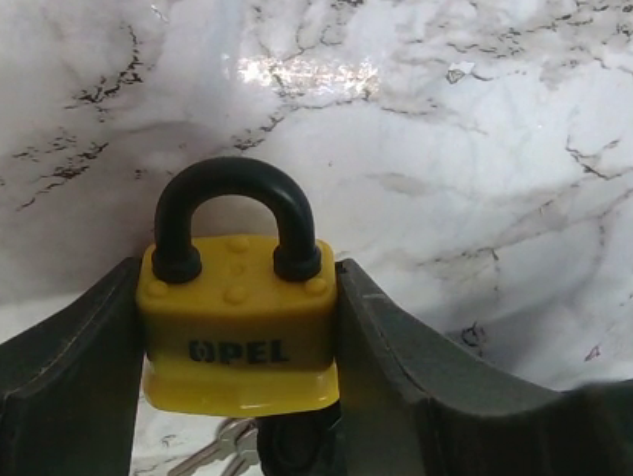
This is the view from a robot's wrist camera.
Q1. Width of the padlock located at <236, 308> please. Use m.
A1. Looks like 0.042 metres.

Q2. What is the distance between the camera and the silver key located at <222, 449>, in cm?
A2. Maybe 20.0 centimetres.

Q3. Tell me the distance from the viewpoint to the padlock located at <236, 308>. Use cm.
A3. It's 12.6 centimetres away.

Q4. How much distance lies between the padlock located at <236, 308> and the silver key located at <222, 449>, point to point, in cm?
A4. Close to 9.7 centimetres.

